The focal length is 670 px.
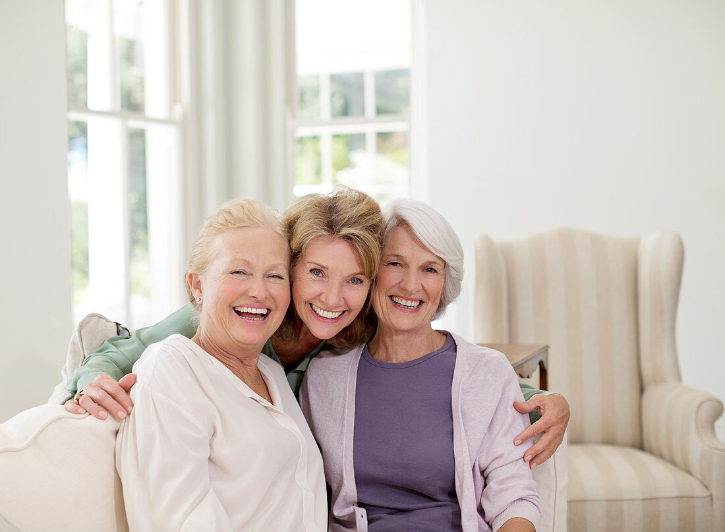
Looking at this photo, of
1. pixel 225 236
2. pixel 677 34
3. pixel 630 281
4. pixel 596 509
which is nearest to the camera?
pixel 225 236

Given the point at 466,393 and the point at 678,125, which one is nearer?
the point at 466,393

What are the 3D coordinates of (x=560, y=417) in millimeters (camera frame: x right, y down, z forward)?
(502, 384, 1707)

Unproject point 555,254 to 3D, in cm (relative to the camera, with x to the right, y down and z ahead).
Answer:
(87, -5, 304)

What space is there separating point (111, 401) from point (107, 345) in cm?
42

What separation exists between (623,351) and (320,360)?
1.69 metres

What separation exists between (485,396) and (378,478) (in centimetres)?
33

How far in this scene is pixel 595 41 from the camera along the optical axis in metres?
3.74

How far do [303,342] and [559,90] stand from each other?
2.60m

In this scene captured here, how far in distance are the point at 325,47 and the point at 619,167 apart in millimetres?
1956

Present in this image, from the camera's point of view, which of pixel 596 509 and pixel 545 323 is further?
pixel 545 323

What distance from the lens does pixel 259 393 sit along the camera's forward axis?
1557 millimetres

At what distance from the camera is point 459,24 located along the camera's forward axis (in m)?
3.92

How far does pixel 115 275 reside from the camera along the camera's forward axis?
11.8ft

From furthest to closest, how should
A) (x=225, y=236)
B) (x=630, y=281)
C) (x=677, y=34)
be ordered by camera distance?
1. (x=677, y=34)
2. (x=630, y=281)
3. (x=225, y=236)

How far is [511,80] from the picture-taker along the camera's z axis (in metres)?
3.84

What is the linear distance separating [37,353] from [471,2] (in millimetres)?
2959

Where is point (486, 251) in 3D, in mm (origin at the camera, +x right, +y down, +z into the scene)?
(529, -62, 2865)

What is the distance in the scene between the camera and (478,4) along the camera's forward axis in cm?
390

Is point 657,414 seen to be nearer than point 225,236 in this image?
No

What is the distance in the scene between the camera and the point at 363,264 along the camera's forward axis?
161 centimetres

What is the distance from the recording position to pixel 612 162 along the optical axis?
3736mm

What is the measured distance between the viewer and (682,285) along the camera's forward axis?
3.67m
